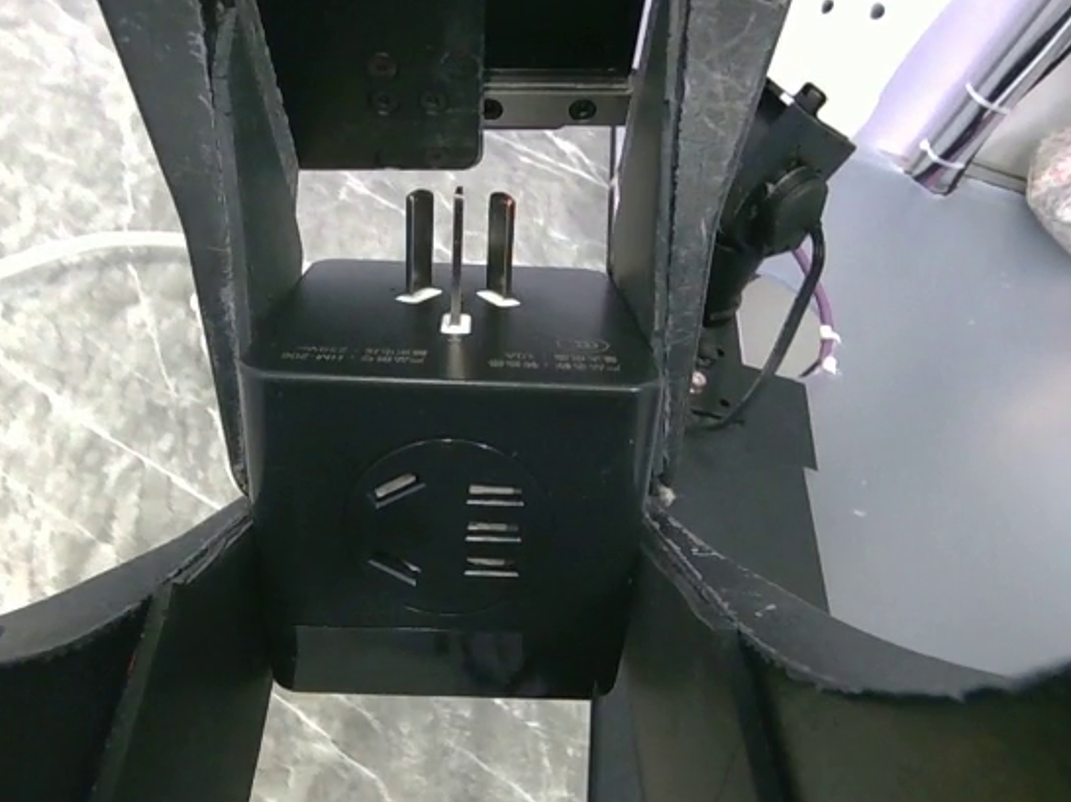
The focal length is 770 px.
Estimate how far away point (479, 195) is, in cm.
51.5
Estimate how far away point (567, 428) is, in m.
0.106
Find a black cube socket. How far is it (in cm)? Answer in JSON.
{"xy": [446, 483], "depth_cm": 10.9}
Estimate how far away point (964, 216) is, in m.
0.657
